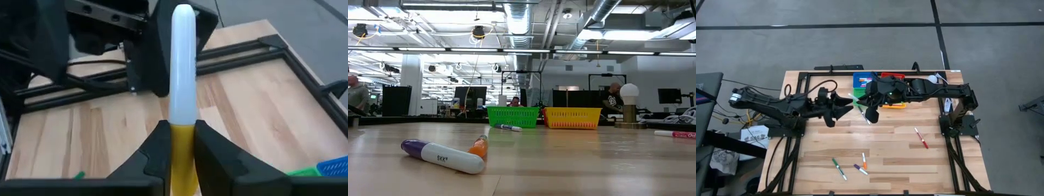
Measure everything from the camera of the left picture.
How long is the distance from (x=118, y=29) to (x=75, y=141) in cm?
42.5

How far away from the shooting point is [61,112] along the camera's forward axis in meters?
0.572

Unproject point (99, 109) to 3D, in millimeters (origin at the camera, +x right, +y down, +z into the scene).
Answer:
(-187, 29, 573)

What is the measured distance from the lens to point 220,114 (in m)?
0.545

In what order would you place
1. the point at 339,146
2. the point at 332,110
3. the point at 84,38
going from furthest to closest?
the point at 332,110 > the point at 339,146 > the point at 84,38

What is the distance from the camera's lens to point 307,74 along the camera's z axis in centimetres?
58.7

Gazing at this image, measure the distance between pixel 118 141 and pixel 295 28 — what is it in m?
2.047

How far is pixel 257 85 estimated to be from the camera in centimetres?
59.0

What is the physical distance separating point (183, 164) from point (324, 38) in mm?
2257

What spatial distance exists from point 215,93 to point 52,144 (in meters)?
0.408

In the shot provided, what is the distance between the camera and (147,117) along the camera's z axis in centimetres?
55.0

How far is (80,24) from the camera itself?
0.531 feet

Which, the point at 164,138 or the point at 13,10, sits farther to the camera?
the point at 13,10

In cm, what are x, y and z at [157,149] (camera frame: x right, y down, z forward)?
(-0.5, 1.7, 7.6)

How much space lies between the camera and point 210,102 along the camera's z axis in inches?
22.30

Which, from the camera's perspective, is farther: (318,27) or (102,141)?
(318,27)

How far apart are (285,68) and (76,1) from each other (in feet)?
1.943

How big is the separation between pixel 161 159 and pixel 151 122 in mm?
477

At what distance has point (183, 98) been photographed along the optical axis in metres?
0.099

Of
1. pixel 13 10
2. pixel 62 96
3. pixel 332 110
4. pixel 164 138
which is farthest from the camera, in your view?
pixel 62 96

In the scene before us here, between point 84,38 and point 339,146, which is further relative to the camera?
point 339,146

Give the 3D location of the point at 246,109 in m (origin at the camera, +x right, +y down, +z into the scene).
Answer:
(0.168, 0.026, 0.549)

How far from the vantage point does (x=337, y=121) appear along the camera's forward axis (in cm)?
51.1
